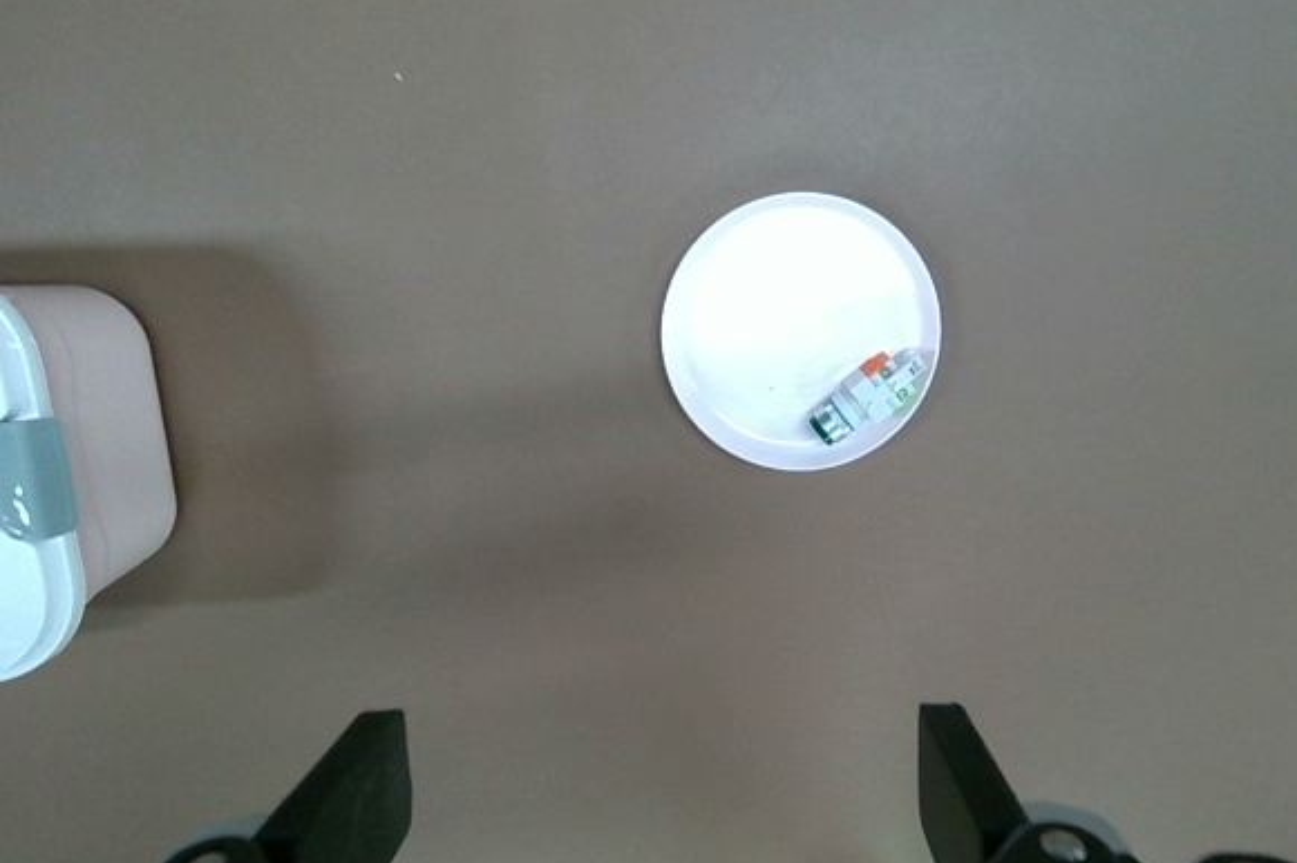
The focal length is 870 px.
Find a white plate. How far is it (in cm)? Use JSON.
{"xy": [801, 287], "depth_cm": 58.0}
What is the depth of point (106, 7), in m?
0.554
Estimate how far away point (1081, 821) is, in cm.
65.8
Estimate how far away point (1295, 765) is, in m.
0.647
